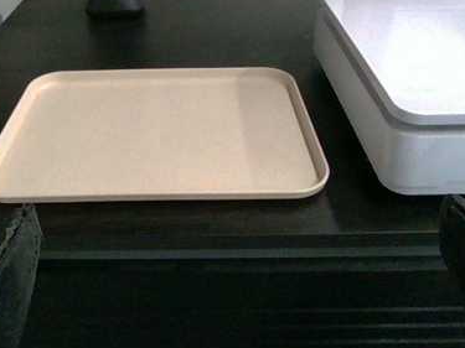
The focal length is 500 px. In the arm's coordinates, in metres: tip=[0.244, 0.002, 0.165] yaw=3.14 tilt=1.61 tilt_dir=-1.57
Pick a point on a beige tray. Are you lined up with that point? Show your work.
Beige tray: at (159, 133)
Spot straight below the gripper: below the picture
Error right in the picture: about -0.039 m
Error up in the picture: about 0.349 m
Picture right, in the arm's axes = (cos(yaw), sin(yaw)) = (cos(3.14), sin(3.14)) = (-1.000, 0.002)
Picture up, in the arm's axes = (-sin(yaw), cos(yaw)) = (-0.002, -1.000)
Move = error right * picture right + error up * picture up = -0.039 * (-1.000, 0.002) + 0.349 * (-0.002, -1.000) = (0.038, -0.349) m
New position = tip + move = (0.244, 0.002) + (0.038, -0.349) = (0.282, -0.347) m
Distance to move = sqrt(0.038^2 + (-0.349)^2) = 0.351 m
Lined up (within 0.02 m)? 0.351 >= 0.02, so no
